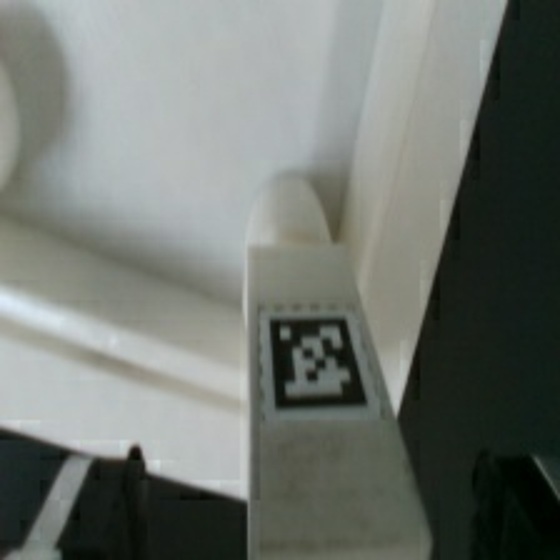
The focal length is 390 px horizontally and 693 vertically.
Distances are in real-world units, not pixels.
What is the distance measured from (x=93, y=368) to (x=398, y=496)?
106 millimetres

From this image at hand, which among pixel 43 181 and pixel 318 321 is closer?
pixel 318 321

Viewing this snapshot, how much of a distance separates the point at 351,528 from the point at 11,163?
0.132 meters

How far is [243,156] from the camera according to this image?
144mm

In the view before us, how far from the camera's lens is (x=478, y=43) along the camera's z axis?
0.113m

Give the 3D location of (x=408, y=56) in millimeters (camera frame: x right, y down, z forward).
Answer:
(36, -35, 113)

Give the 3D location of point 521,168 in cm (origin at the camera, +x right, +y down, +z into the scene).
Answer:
(9.3, -2.4, 15.5)

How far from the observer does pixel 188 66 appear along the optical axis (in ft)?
0.443

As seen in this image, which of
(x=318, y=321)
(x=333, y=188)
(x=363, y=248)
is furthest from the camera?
(x=333, y=188)

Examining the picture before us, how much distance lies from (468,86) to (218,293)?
0.318 feet

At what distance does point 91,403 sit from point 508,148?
0.163 m

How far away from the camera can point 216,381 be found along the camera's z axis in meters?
0.139

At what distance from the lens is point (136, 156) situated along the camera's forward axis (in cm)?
14.2

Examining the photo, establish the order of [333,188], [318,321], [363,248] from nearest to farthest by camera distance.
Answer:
[318,321]
[363,248]
[333,188]

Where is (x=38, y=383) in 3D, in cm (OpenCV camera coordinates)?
(-8.3, 2.1, 13.5)

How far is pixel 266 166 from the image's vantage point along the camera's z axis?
0.146 metres

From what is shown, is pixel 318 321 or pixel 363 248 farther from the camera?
pixel 363 248

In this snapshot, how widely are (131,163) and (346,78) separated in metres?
0.079

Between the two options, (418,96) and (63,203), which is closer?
(418,96)

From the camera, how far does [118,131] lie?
13.9 cm

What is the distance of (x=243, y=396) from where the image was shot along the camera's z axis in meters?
0.141

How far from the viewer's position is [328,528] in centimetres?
6.8

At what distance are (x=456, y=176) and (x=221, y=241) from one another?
0.084 meters
